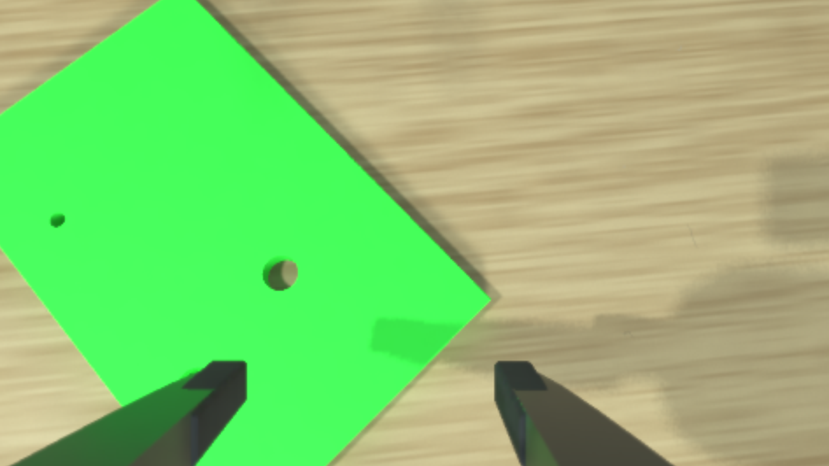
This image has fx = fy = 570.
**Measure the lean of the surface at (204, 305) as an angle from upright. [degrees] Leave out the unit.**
90

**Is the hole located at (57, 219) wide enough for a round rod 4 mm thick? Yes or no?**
yes

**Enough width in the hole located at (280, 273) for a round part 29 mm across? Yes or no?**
no

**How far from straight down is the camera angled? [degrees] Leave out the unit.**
14

